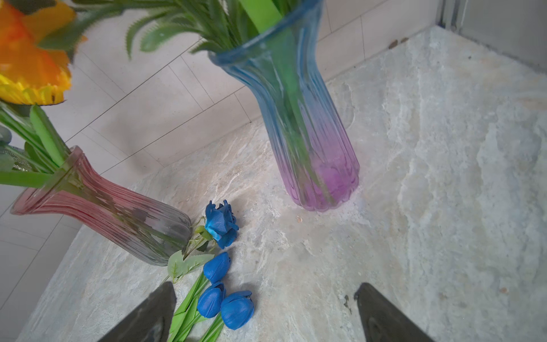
Reading the image line by line, starting at the top like a page of text, which of the green leaf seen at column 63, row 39 or the blue rose seen at column 221, row 226 comes earlier?
Answer:
the green leaf
Would it be wrong to deny that the blue rose seen at column 221, row 226 is to the right of the green leaf, from the camera's perspective?
Answer:
yes
Tap the green leaf on its left side, camera view. Does the green leaf end up farther or closer, relative to the blue rose seen at column 221, row 226?
Answer:
closer
With +z pointing forward from the camera, does the blue rose seen at column 221, row 226 have the greater z coordinate compared with the green leaf?
Answer:
yes
Is it true that the green leaf is closer to the camera than the blue rose seen at column 221, row 226?
Answer:
yes
